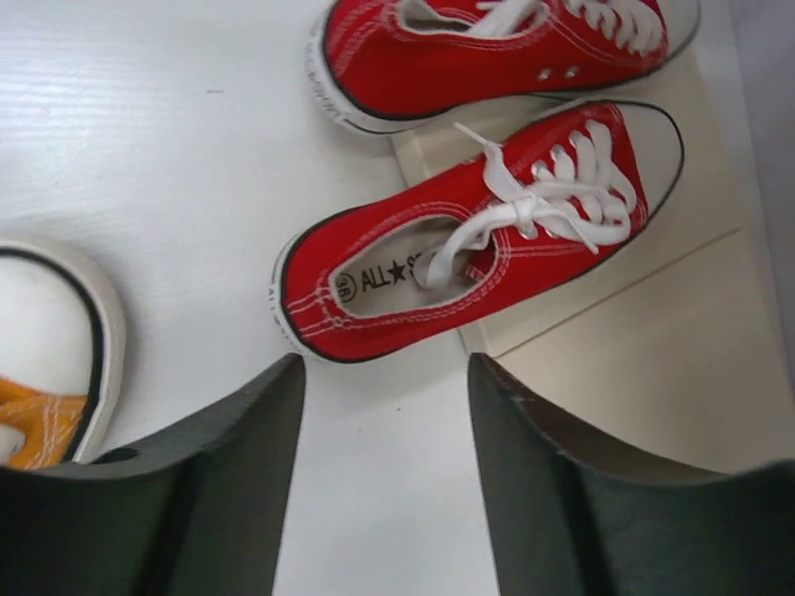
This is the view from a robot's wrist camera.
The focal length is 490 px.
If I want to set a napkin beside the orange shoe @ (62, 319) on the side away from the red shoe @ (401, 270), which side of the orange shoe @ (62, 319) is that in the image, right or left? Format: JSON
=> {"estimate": "left"}
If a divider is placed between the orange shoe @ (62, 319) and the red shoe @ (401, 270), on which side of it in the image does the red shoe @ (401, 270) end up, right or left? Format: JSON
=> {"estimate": "right"}
